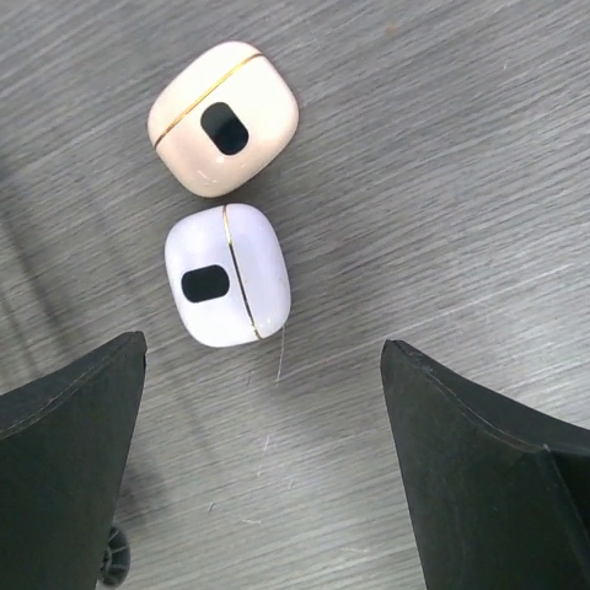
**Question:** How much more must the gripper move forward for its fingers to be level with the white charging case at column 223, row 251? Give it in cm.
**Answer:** about 4.3cm

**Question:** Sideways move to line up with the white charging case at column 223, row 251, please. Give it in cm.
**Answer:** left by 1.4cm

